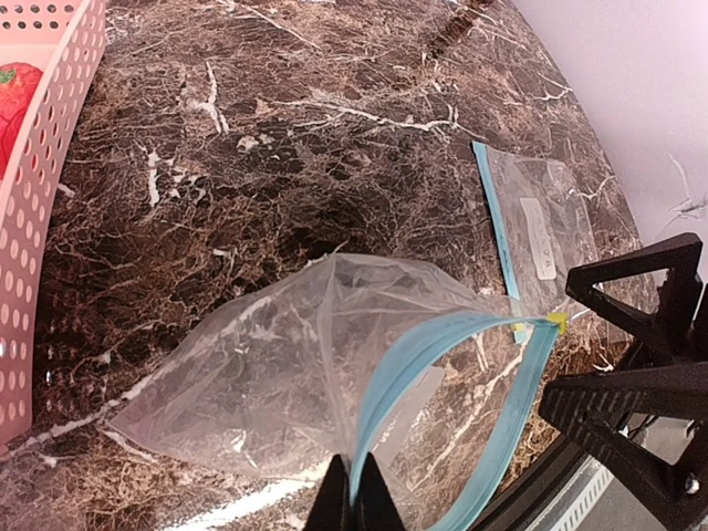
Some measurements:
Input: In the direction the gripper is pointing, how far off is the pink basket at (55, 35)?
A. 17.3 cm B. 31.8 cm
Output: A
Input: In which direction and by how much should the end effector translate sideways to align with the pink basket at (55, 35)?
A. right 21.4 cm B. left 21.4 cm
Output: B
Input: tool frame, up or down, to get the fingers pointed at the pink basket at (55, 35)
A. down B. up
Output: B
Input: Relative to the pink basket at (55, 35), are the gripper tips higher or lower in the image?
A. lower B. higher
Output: A
